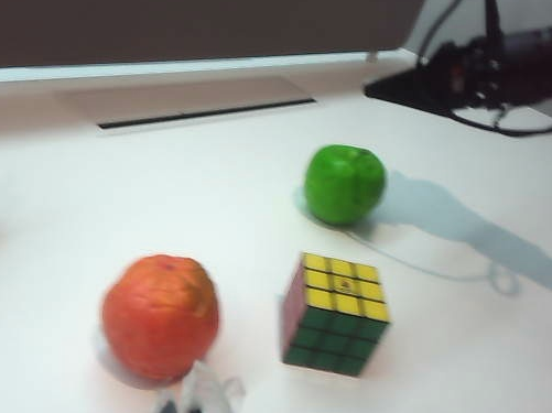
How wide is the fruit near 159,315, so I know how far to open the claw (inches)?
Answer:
About 2.9 in.
